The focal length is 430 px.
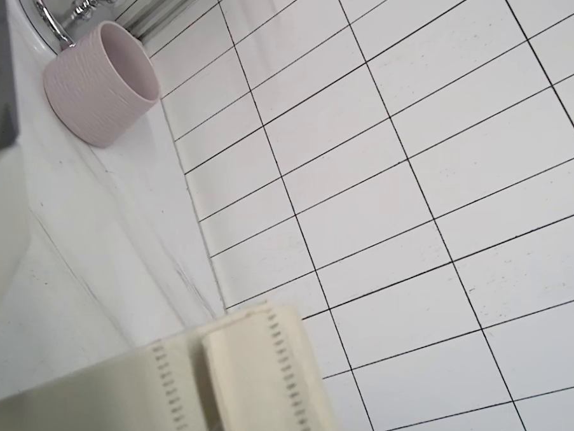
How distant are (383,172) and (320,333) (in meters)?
0.213

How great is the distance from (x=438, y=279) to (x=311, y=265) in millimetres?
159

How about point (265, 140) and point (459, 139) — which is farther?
point (265, 140)

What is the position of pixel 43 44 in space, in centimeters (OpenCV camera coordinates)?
(-27.7, -17.9, 46.9)

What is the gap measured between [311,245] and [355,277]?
0.071 m

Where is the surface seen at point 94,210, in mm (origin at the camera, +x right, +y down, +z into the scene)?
(-206, -5, 434)

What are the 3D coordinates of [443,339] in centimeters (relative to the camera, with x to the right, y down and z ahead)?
(18.2, 13.9, 52.0)

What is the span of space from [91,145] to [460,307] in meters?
0.463

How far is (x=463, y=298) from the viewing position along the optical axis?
517 mm

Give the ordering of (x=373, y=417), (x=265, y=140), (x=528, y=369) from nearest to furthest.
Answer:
1. (x=528, y=369)
2. (x=373, y=417)
3. (x=265, y=140)

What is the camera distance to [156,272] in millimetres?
484

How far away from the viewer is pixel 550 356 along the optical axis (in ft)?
1.578

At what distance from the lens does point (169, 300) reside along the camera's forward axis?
19.20 inches

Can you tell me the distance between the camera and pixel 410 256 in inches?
21.45

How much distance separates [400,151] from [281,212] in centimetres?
17.2

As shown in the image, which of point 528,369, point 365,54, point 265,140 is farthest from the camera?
point 265,140

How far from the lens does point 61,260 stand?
0.370 meters

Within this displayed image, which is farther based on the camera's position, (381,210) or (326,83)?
(326,83)

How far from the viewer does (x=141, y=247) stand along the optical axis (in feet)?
1.573

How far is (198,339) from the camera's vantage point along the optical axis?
0.089 meters

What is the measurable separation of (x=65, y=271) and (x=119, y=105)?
17.3 centimetres

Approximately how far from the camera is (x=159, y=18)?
71.2 centimetres

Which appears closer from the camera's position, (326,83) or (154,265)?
(154,265)
